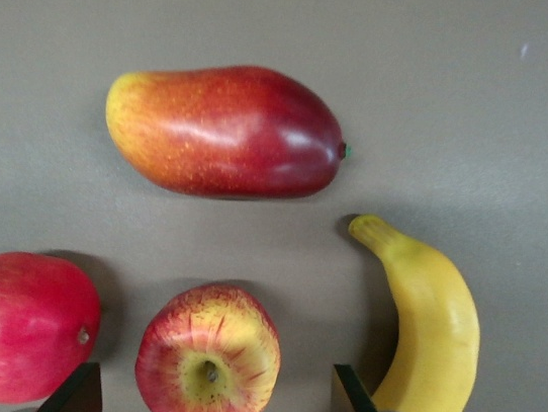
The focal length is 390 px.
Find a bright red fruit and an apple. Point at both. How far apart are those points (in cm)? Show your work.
Bright red fruit: pixel (10, 326), depth ≈ 17.3 cm
Apple: pixel (208, 360), depth ≈ 18.8 cm
Offset across the image ≈ 8.9 cm
Depth offset = 18.8 - 17.3 = 1.5 cm
Total distance = sqrt(offset across the image^2 + depth offset^2) = sqrt(8.9^2 + 1.5^2) = 9.0 cm
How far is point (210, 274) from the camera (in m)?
0.239
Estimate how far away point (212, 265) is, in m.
0.239
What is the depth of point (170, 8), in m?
0.225
